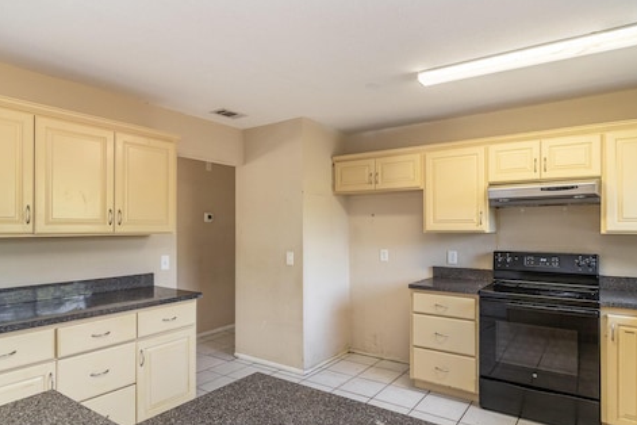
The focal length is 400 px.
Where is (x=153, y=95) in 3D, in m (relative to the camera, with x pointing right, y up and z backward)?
(-1.26, 0.88, -3.07)

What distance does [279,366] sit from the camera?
3774mm

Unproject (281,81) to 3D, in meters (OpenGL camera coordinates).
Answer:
(-0.26, 0.90, -2.83)

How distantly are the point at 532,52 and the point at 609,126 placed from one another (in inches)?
37.8

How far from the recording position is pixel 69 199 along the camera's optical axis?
246 cm

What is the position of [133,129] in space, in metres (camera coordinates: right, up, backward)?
(-1.29, 0.57, -2.78)

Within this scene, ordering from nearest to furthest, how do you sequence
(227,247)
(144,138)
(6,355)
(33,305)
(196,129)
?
(6,355) < (33,305) < (144,138) < (196,129) < (227,247)

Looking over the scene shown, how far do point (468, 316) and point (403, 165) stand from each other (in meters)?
1.40

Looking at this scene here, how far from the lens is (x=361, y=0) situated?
187 cm

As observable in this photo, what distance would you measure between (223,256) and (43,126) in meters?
3.09

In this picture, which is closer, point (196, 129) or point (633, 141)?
point (633, 141)

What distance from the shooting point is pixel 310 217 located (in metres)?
3.74

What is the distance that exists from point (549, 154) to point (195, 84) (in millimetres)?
2614

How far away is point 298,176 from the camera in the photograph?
3716 millimetres

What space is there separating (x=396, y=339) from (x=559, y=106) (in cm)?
250

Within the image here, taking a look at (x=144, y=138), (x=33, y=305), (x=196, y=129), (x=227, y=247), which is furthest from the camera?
(x=227, y=247)

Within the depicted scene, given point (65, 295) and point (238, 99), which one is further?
point (238, 99)

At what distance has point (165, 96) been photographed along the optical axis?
3103 millimetres

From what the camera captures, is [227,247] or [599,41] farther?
[227,247]

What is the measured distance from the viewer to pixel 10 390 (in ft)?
6.37

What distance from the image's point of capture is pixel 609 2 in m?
1.88

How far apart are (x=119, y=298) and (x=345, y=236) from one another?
234cm

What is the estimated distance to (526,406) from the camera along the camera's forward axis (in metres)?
2.77
